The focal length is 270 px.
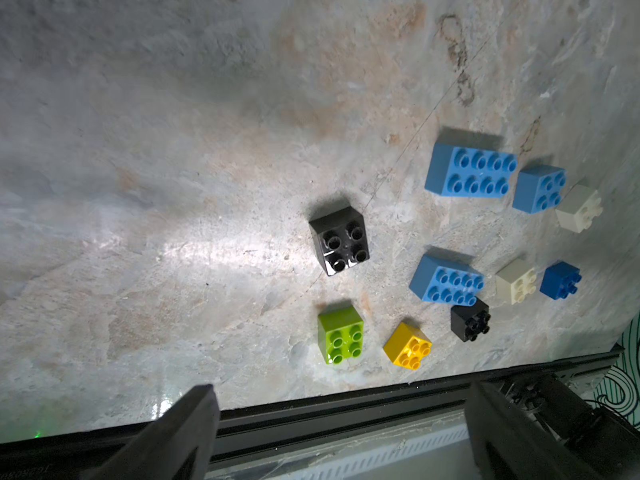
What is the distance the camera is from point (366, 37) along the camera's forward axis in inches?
5.87

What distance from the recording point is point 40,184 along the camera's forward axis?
131 mm

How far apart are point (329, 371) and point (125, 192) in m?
0.198

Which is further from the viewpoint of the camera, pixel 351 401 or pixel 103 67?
pixel 351 401

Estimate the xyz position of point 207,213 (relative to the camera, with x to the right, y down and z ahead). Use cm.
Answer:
(-6.3, -1.4, 15.8)

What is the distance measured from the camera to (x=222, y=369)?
202mm

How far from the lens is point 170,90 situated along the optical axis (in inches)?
5.21

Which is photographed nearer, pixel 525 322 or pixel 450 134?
pixel 450 134

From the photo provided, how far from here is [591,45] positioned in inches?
7.91

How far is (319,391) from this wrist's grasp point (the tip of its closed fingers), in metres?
0.174

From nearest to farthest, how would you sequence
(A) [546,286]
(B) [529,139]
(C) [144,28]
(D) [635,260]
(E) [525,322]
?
(C) [144,28], (B) [529,139], (A) [546,286], (E) [525,322], (D) [635,260]

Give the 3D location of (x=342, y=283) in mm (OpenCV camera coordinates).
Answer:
(18, 32, 209)

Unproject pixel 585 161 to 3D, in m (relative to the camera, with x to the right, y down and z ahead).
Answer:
(0.268, -0.075, 0.252)

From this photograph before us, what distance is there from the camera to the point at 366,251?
176 millimetres

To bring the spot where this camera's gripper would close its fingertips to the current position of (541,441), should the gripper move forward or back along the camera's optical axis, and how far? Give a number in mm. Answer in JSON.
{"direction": "back", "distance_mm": 33}

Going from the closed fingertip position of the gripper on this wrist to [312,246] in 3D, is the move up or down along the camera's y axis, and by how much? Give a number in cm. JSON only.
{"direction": "up", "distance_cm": 4.8}

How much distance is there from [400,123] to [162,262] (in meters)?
0.166

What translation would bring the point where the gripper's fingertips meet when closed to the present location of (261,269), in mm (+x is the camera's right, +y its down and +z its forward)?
(-46, -34, 87)

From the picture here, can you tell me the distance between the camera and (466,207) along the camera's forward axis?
0.222 m

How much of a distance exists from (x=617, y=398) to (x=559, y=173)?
65.9cm

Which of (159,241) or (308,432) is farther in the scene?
(308,432)

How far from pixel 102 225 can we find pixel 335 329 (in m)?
0.149

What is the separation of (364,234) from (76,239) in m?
0.151

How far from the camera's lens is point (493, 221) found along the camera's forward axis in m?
0.240

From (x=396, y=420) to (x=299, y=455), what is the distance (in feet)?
0.390

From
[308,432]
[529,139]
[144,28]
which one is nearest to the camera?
[144,28]

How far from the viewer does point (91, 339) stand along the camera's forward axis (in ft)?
0.537
